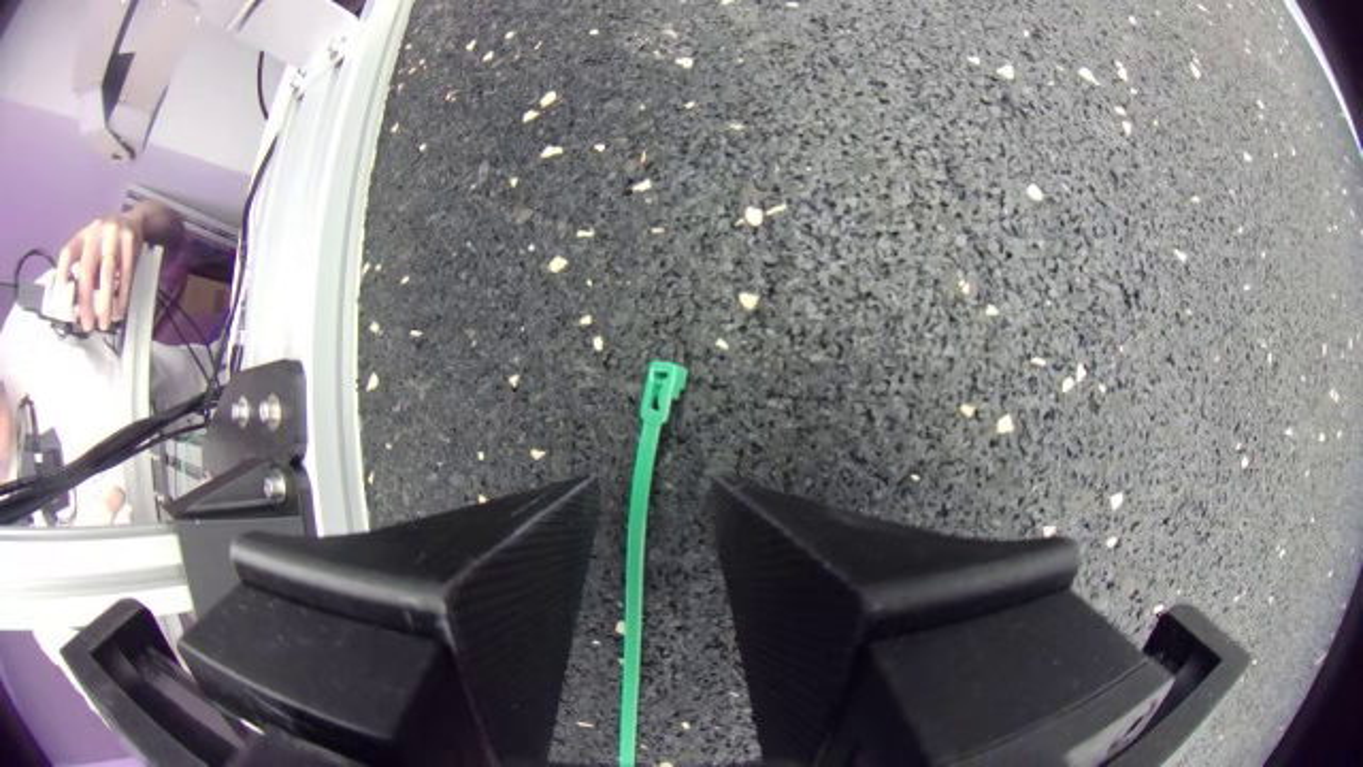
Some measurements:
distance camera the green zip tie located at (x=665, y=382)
about 0.119 m

